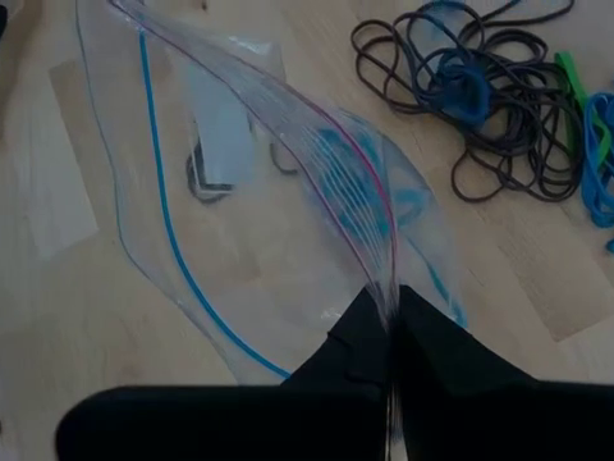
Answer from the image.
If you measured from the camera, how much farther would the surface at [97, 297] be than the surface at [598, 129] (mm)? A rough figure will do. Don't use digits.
Forty-seven millimetres
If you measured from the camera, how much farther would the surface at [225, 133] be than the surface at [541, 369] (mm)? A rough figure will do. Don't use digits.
Seventy millimetres
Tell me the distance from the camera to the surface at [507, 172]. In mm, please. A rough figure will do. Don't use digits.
Two hundred thirty-six millimetres
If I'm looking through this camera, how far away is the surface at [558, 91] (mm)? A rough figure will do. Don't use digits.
Two hundred thirty-seven millimetres
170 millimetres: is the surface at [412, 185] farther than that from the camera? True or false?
True
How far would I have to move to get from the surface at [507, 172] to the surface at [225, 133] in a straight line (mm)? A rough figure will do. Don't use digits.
One hundred seventy-eight millimetres
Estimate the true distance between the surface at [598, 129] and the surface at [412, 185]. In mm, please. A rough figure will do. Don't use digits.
One hundred nine millimetres
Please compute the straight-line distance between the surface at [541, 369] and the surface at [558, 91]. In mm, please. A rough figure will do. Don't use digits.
One hundred sixty-two millimetres
